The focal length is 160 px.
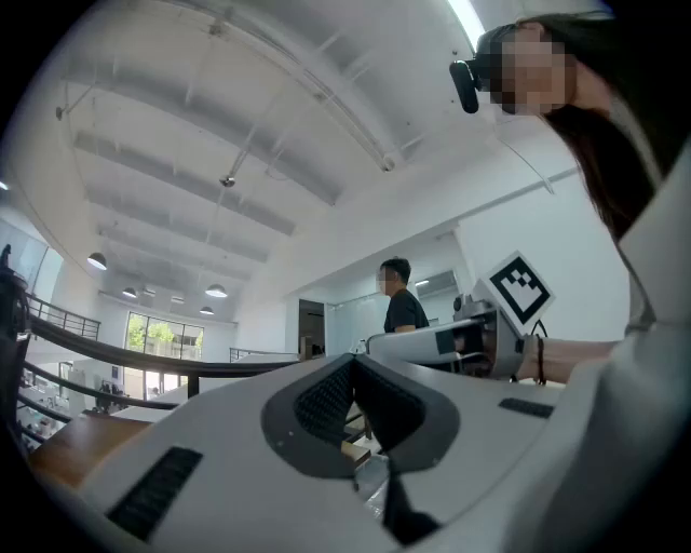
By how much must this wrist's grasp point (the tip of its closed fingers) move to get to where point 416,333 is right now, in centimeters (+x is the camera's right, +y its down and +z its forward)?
(5.1, -0.3, 2.3)

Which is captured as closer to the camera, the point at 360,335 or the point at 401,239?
the point at 401,239

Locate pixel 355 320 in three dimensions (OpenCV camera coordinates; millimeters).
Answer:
(191, 1181, 4267)

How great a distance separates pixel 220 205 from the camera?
2.658m

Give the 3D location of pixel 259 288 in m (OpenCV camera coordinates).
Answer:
(-2.572, 0.369, 4.367)

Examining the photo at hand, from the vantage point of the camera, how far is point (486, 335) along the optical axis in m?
0.118

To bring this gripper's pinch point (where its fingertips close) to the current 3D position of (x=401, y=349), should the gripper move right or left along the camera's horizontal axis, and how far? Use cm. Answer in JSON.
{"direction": "right", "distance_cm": 3.9}

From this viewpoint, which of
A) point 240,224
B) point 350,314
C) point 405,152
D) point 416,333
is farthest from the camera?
point 350,314

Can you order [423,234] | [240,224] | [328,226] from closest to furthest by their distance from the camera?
[423,234] → [328,226] → [240,224]

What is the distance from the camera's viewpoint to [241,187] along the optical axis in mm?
2584

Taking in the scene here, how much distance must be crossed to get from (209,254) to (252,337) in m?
2.739

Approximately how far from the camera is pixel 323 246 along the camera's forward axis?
2.802 metres

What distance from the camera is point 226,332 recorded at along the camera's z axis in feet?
17.603

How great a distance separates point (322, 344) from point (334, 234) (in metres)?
3.312

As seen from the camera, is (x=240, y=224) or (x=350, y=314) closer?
(x=240, y=224)

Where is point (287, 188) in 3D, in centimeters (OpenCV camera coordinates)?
(-114.9, -166.0, 275.8)

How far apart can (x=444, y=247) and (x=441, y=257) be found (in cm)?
23.8

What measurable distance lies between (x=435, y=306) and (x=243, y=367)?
3.715 m

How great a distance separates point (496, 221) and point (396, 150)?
1619mm

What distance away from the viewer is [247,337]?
15.092ft

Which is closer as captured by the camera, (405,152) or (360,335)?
(405,152)

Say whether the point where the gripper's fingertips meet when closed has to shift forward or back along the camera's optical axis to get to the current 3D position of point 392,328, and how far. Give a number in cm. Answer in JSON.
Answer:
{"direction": "forward", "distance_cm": 74.1}

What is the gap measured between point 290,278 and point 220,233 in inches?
91.05

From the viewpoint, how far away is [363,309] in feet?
13.863

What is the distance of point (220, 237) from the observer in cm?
354.0

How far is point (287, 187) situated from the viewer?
2735mm

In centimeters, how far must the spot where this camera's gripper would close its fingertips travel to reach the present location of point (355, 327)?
429.8
